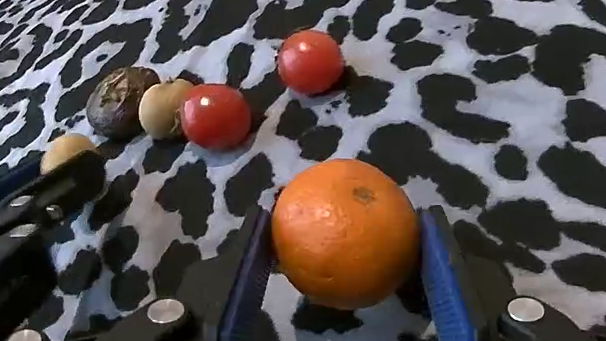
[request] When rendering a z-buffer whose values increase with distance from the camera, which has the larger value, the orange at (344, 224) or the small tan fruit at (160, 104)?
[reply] the small tan fruit
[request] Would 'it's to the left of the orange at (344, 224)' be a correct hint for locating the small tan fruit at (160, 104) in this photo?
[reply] yes
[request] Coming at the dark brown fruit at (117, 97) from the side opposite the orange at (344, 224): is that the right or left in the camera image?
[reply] left
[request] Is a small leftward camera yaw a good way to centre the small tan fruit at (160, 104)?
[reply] yes
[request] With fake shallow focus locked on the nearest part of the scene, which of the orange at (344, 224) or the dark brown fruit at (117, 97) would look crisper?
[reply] the orange
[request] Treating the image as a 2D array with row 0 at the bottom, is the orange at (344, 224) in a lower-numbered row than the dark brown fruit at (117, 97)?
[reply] yes
